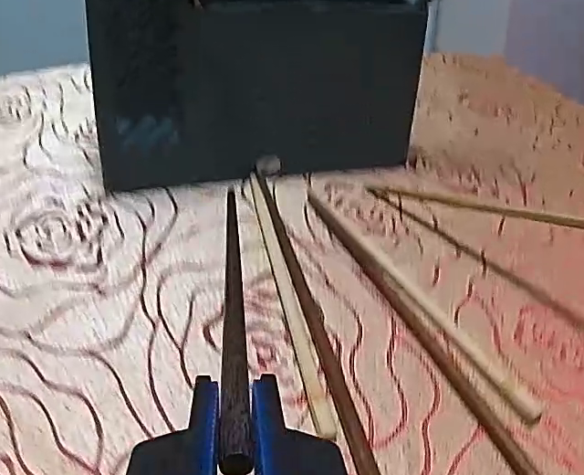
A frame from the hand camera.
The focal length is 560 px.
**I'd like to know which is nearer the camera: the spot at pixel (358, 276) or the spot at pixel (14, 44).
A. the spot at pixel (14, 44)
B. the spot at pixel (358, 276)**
B

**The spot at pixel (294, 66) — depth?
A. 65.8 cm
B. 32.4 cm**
B

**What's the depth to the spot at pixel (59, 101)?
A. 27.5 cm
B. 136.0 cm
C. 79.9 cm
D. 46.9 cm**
D

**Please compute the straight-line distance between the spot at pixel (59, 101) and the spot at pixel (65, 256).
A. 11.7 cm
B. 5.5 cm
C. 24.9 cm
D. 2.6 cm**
C

